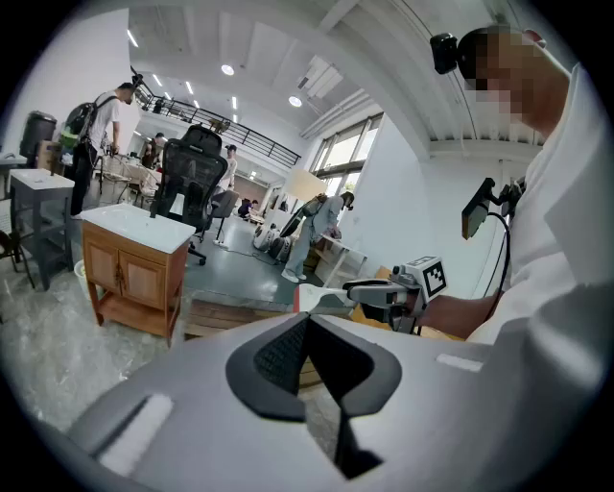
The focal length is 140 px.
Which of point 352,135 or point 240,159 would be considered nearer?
point 352,135

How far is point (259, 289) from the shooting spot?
1456 mm

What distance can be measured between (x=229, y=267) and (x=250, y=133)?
6.283 meters

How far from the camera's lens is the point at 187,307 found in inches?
37.58

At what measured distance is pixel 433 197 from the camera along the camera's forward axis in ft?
4.724

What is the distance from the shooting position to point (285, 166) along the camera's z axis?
5898 millimetres

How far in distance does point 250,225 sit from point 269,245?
6.823 ft

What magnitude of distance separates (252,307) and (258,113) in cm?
720.9

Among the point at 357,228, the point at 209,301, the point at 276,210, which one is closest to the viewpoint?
the point at 209,301

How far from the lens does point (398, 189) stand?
1.902 metres

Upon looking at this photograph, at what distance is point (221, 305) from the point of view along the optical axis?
1156 millimetres

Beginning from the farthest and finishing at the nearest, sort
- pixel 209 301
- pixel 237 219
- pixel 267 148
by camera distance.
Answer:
pixel 267 148, pixel 237 219, pixel 209 301

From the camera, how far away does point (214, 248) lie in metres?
1.825

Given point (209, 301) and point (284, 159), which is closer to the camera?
point (209, 301)

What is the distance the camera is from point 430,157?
1482mm

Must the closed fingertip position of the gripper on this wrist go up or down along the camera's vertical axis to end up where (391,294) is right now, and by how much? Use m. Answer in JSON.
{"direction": "down", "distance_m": 0.037}

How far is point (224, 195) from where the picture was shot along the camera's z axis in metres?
1.638

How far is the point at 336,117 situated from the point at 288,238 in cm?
472.0

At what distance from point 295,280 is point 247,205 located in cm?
402.0

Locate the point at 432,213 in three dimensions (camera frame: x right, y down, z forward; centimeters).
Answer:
(154.1, -36.3, 142.5)

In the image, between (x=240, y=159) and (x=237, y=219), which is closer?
(x=237, y=219)

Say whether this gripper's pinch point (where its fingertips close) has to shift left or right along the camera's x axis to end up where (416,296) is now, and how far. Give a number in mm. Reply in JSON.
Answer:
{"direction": "right", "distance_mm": 192}

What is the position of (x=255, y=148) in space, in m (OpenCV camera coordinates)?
(-2.174, -4.090, 5.395)

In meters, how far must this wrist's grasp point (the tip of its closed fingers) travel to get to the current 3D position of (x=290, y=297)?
1.582

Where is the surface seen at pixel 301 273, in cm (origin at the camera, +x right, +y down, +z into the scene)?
(-6.7, 44.4, 211.1)

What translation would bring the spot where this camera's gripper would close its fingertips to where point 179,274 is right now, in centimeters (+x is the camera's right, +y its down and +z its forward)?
(-86.0, 15.6, 67.4)

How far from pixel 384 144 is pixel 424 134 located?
1.186 metres
